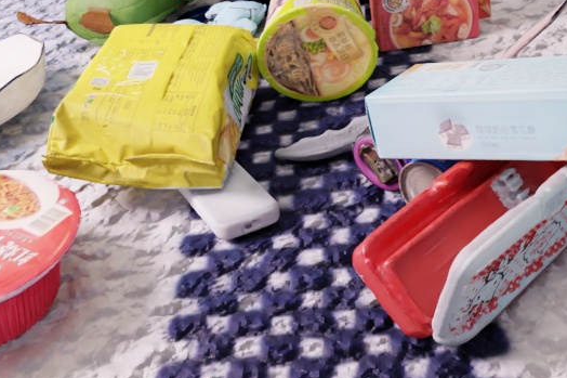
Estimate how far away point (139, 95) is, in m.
0.86
